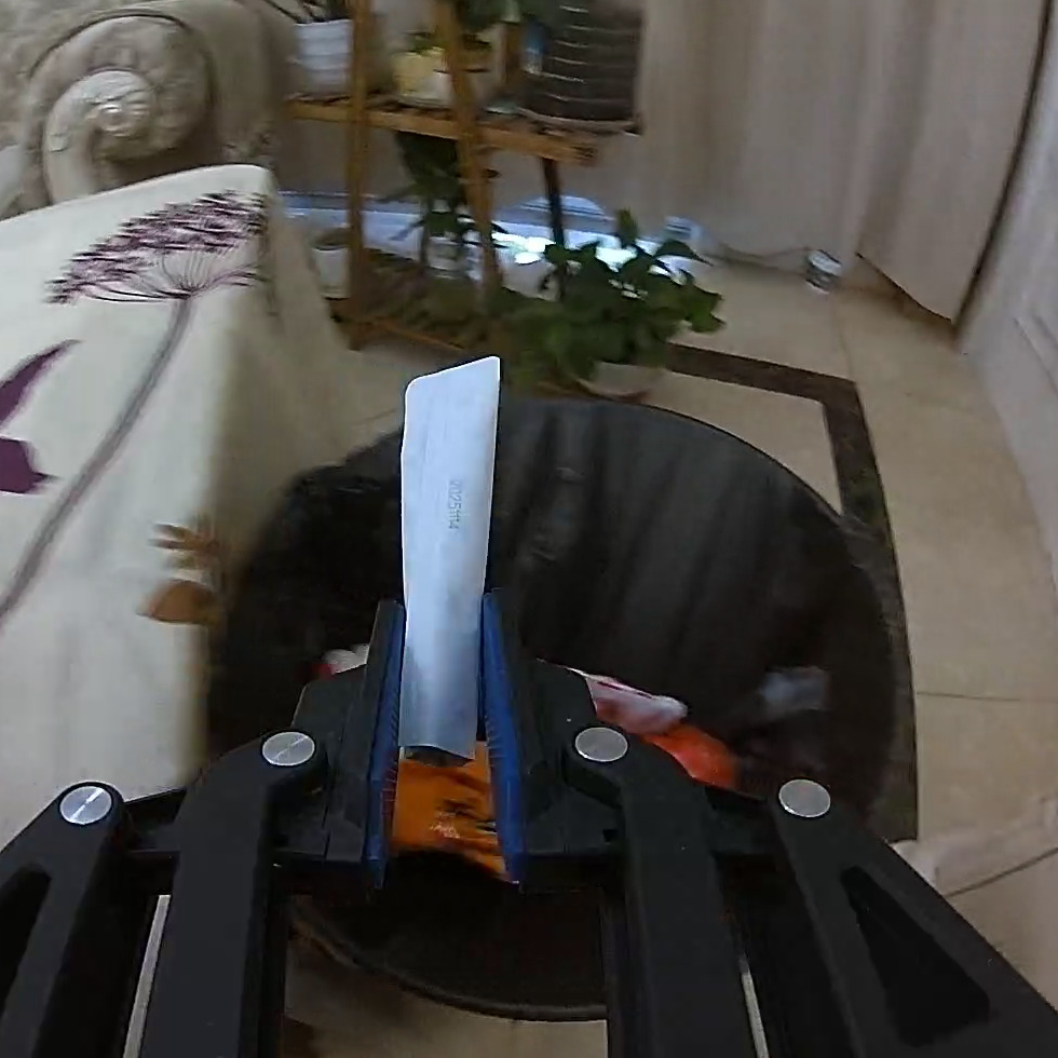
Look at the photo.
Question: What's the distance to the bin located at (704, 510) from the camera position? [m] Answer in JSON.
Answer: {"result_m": 0.292}

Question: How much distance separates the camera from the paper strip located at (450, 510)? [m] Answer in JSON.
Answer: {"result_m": 0.135}

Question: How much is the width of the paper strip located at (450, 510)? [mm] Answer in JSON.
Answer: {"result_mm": 17}

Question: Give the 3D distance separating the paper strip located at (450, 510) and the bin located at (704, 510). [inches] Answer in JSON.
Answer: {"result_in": 7.8}

